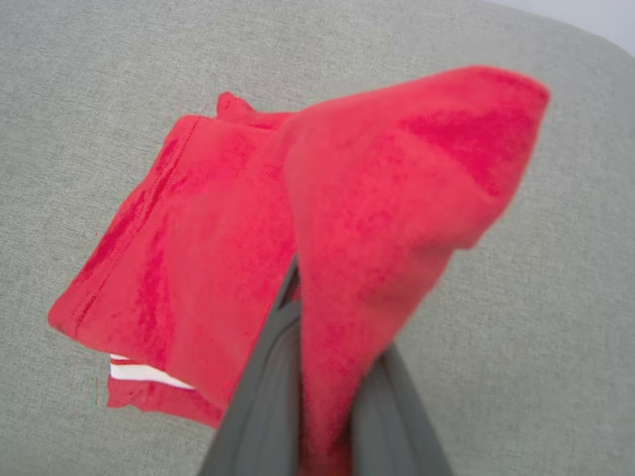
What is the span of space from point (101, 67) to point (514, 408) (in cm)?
38.8

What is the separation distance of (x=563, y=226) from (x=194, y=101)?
0.30 m

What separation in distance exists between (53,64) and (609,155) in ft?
1.53

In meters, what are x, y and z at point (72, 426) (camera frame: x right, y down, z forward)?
(-0.150, 0.116, 0.202)

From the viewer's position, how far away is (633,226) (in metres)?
0.26

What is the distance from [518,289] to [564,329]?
0.136ft

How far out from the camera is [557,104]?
0.29m

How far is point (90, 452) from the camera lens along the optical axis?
20.1cm

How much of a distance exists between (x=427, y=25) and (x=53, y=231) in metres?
0.35

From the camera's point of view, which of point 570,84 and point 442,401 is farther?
point 570,84

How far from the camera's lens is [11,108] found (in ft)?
0.81

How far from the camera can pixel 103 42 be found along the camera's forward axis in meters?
0.27

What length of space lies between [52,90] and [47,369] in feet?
0.67

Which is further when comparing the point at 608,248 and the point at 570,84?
the point at 570,84

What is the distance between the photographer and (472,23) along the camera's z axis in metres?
0.32

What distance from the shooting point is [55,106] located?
9.83 inches

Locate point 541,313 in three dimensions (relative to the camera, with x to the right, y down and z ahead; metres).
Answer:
(0.155, 0.052, 0.232)

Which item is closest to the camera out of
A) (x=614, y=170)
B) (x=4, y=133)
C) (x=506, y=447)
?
(x=506, y=447)

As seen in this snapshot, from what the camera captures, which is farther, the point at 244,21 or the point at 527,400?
the point at 244,21

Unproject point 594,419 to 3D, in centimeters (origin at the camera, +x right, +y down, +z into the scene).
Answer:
(18.3, 12.0, 21.5)

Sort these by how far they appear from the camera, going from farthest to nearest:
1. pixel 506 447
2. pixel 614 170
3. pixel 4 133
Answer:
pixel 614 170, pixel 4 133, pixel 506 447

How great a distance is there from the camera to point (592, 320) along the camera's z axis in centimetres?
23.5

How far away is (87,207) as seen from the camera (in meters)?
0.23
